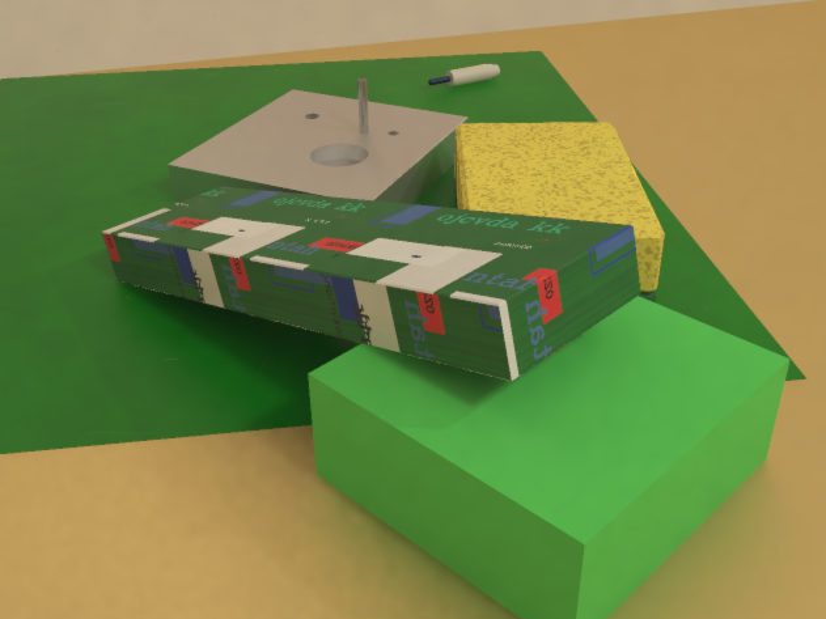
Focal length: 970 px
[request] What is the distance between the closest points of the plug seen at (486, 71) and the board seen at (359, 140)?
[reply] about 7.5 cm
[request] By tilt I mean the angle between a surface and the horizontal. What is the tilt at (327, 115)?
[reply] about 0 deg
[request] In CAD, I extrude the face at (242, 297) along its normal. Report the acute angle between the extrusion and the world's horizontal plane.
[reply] about 0 deg
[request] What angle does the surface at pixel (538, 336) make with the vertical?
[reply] about 14 deg
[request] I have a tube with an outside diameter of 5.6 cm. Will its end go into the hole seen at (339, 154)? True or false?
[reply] false
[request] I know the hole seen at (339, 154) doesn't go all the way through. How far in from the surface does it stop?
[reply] about 0.8 cm
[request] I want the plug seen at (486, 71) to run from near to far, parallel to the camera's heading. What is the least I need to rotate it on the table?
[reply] about 63 deg
